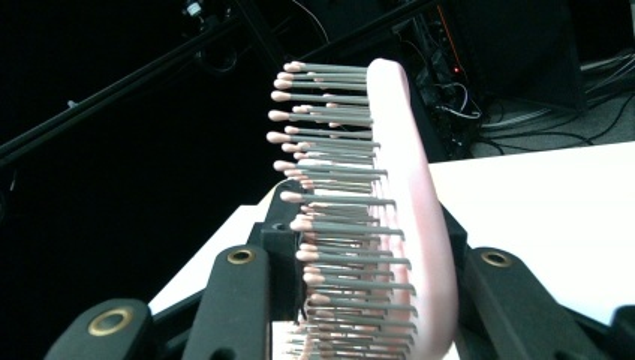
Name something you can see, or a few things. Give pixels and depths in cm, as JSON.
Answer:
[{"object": "brush", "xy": [409, 195], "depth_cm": 6.8}]

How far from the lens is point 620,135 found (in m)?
1.160

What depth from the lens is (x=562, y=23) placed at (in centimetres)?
104.5

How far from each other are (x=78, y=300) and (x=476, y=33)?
68.78 inches

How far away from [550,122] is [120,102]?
163.5 cm

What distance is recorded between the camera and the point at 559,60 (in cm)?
113.6

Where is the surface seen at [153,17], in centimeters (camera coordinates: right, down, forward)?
(-50.0, -49.7, 98.9)

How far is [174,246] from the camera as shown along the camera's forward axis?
3.385 ft

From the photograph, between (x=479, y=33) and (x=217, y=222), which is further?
(x=479, y=33)

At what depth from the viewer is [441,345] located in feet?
0.208

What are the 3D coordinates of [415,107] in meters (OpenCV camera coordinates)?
(0.373, -0.274, 1.231)

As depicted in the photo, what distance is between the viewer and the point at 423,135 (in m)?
1.294

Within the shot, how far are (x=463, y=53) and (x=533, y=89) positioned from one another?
0.357 metres

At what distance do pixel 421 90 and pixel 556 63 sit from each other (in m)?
0.466

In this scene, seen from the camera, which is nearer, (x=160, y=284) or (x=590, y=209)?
(x=590, y=209)

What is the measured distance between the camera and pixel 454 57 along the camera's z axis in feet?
4.994

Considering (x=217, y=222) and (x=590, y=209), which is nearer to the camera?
(x=590, y=209)

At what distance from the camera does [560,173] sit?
297mm
